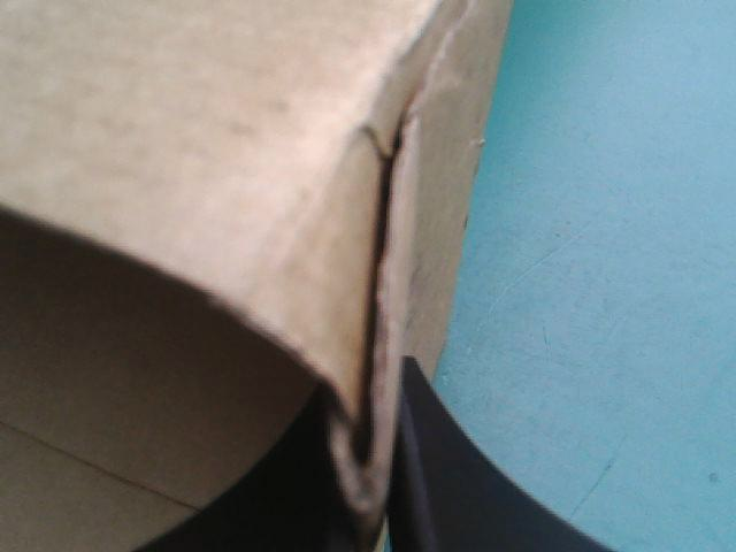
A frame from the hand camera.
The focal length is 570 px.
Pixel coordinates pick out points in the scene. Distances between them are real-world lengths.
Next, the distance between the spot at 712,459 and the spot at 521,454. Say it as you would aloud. three inches
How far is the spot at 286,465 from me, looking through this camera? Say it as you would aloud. three inches
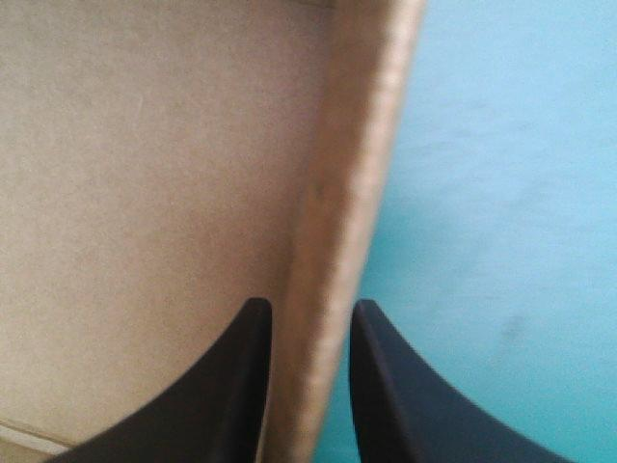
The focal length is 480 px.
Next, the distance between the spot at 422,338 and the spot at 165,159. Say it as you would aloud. five inches
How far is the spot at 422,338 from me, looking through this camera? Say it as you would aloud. seven inches
